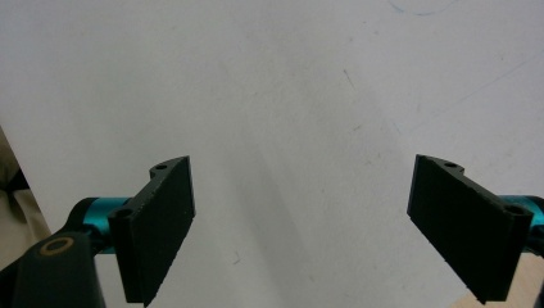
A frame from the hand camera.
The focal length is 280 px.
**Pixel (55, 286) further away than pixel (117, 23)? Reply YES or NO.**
NO

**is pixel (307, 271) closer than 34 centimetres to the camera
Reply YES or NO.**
YES

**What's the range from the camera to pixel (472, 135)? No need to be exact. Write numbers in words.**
Twenty-two centimetres

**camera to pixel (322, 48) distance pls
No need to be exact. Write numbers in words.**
Twenty-two centimetres

